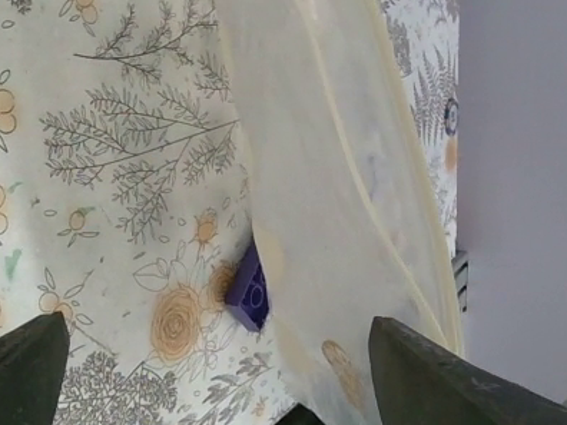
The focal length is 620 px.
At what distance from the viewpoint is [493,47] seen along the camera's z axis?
0.70 metres

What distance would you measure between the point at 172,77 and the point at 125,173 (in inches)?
2.23

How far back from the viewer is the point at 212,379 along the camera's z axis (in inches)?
13.72

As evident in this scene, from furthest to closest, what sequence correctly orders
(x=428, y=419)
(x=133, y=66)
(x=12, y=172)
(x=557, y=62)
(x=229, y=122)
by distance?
(x=557, y=62) → (x=229, y=122) → (x=133, y=66) → (x=12, y=172) → (x=428, y=419)

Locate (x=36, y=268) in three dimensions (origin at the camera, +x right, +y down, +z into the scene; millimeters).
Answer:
(-100, 22, 239)

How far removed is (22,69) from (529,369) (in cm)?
72.3

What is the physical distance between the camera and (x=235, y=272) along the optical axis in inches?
14.20

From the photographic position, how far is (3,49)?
223 mm

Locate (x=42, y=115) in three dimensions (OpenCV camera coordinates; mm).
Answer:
(-96, -39, 239)

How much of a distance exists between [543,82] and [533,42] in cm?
4.3

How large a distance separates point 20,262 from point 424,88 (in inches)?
18.29

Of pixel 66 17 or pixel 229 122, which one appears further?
pixel 229 122

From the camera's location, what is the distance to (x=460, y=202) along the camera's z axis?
2.519ft

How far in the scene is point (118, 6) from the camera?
270 mm

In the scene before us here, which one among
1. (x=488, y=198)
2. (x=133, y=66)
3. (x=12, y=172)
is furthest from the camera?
(x=488, y=198)

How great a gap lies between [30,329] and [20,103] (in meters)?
0.13

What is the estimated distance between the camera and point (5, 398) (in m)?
0.10

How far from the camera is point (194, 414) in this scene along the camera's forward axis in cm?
33.4

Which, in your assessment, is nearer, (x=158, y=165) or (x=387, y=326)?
(x=387, y=326)

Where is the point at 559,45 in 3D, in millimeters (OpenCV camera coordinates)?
(280, -171, 671)

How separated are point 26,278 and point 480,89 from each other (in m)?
0.60

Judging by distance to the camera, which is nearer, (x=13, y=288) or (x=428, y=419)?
(x=428, y=419)

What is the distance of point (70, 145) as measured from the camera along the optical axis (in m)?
0.25
